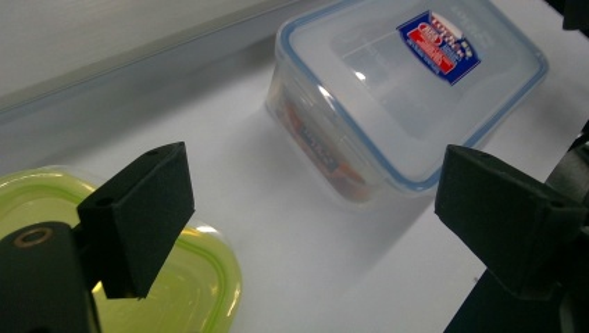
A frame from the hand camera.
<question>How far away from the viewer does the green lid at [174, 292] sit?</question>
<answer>0.154 m.</answer>
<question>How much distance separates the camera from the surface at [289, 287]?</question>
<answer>0.178 m.</answer>
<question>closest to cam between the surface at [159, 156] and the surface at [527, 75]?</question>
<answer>The surface at [159, 156].</answer>
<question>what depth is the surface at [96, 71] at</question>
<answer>0.193 m.</answer>
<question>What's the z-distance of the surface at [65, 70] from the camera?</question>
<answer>0.182 m.</answer>
